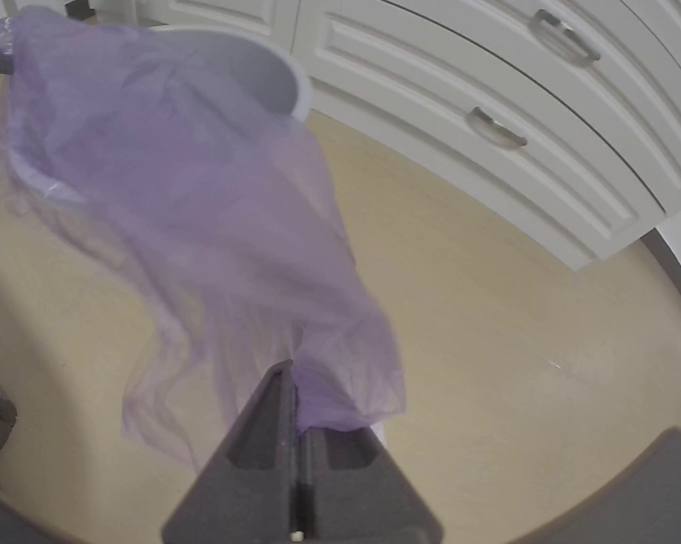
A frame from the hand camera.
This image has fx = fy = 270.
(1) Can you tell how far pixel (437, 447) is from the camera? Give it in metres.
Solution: about 0.338 m
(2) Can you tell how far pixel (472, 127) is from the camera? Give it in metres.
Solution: about 0.412 m
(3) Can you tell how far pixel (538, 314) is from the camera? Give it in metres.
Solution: about 0.484 m
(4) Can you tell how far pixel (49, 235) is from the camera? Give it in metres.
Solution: about 0.257 m
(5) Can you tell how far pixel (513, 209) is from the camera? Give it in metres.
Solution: about 0.518 m
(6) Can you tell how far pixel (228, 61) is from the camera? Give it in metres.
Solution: about 0.202 m
